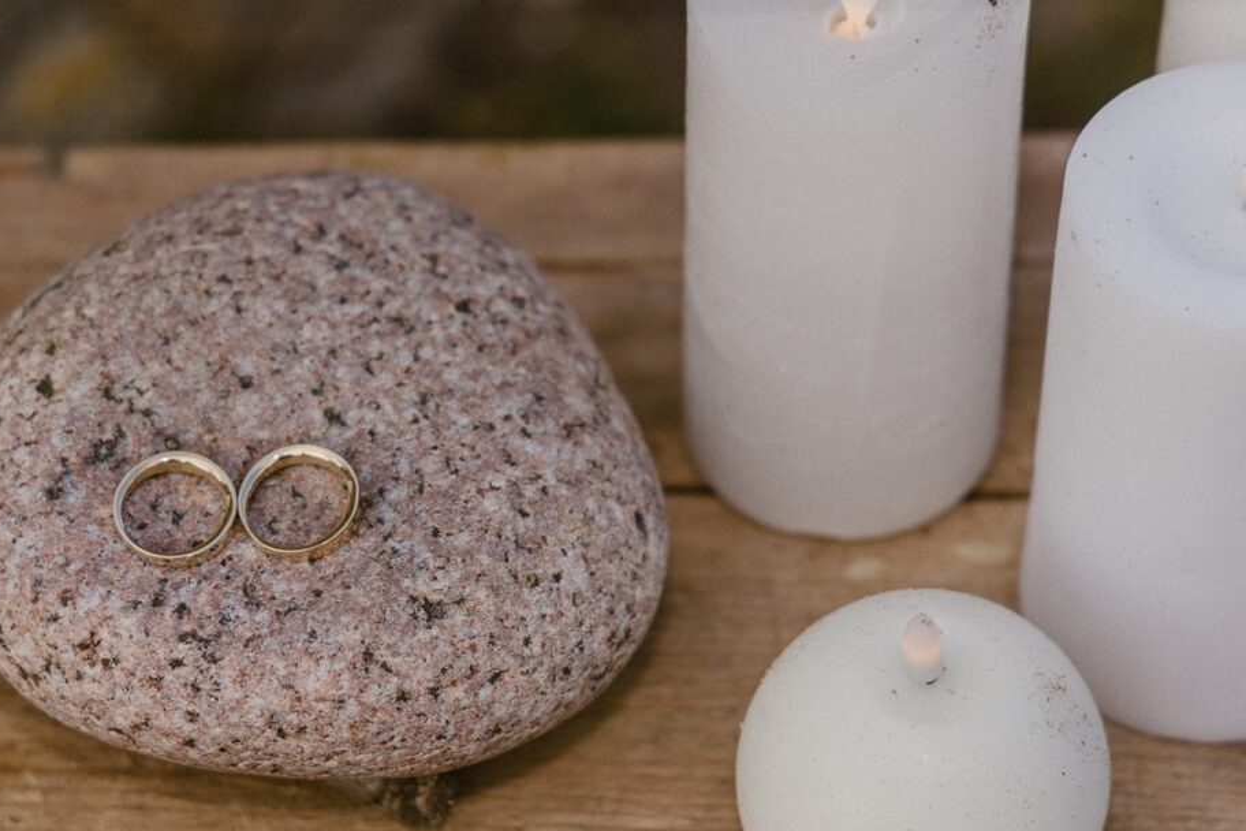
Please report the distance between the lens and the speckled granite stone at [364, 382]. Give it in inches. 17.8 in
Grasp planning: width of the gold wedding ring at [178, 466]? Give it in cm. 2.0 cm
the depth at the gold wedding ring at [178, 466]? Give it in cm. 44.4 cm
